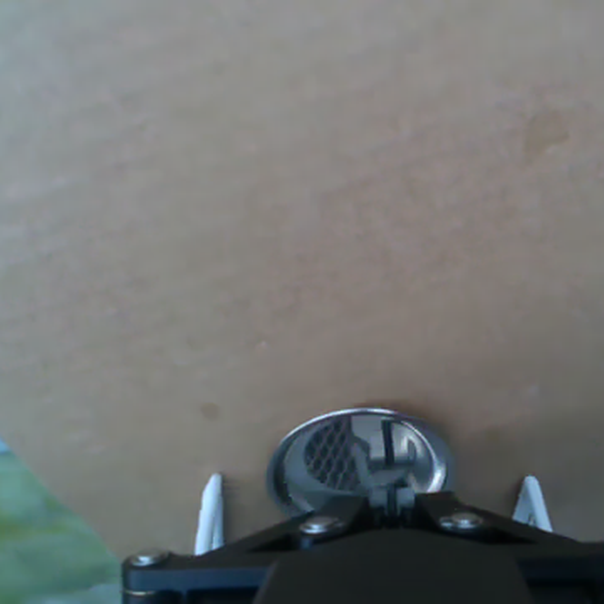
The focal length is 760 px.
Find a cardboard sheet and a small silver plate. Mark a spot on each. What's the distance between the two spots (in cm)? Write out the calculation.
Cardboard sheet: at (544, 218), depth ≈ 20.7 cm
Small silver plate: at (328, 462), depth ≈ 25.2 cm
Offset across the image ≈ 10.0 cm
Depth offset = 25.2 − 20.7 = 4.5 cm
Total distance = √(offset across the image² + depth offset²) = √(10.0² + 4.5²) = 11.0 cm
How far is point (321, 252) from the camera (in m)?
0.207
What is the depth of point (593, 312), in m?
0.230
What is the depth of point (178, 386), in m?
0.232
